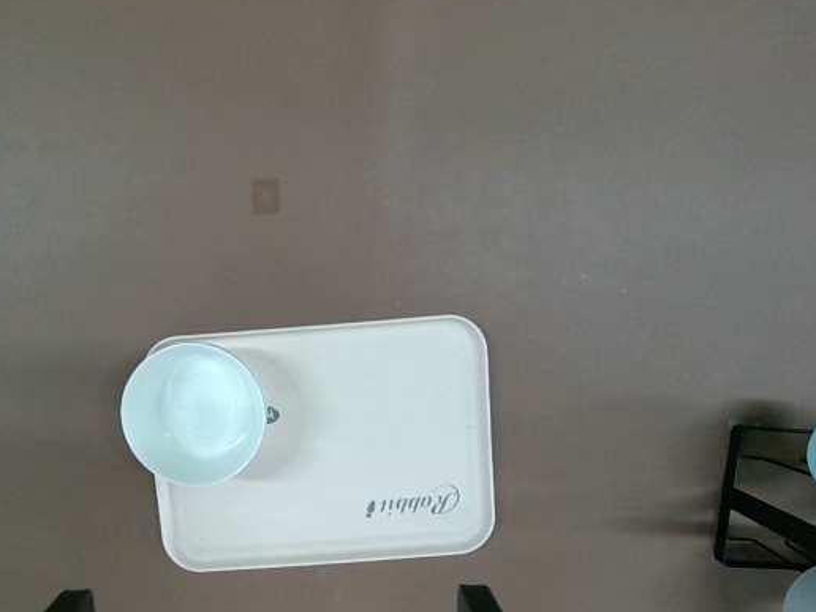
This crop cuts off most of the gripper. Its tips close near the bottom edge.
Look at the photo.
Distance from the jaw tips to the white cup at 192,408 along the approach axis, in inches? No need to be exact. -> 15 inches from the fingertips.
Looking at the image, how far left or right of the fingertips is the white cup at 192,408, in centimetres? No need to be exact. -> 10 centimetres to the left or so.
